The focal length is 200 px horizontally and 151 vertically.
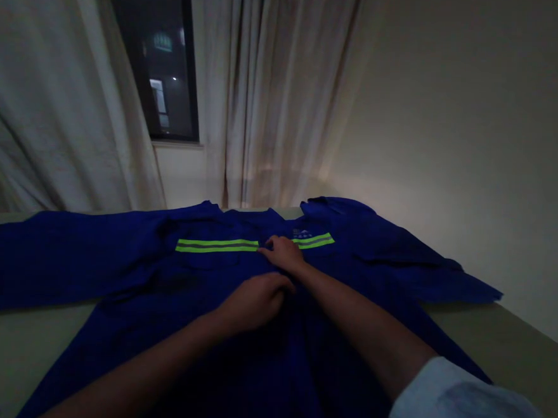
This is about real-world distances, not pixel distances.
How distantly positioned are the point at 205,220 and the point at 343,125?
1309 mm

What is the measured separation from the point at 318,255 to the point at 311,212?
23.9cm

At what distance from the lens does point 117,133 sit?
3.200 ft

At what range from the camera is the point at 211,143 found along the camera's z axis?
124.1 centimetres

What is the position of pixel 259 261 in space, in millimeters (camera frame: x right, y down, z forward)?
(-51, 183, 525)

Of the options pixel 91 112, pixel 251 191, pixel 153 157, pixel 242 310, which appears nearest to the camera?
pixel 242 310

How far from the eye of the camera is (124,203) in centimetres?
123.6

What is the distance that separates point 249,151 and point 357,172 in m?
0.840

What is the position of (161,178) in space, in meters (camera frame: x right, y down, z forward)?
(-0.816, -0.281, 1.375)

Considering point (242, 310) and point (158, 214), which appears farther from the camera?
point (158, 214)

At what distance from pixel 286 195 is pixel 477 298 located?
135.2cm

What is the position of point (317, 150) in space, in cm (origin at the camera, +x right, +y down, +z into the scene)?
(29.5, -58.7, 145.9)

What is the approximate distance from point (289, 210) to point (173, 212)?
121.8cm

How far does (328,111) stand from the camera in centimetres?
128.5

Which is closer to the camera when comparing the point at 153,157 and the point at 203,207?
the point at 203,207

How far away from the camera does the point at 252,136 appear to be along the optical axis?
120.9cm

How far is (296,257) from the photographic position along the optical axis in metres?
0.460

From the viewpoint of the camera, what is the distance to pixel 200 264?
0.473 metres

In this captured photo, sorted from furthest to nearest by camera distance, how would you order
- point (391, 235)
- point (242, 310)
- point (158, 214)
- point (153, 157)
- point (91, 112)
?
point (153, 157)
point (91, 112)
point (391, 235)
point (158, 214)
point (242, 310)

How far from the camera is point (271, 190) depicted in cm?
161.2

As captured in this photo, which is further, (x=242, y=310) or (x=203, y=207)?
(x=203, y=207)

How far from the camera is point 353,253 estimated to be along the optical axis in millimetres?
552

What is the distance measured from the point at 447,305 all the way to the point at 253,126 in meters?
1.286
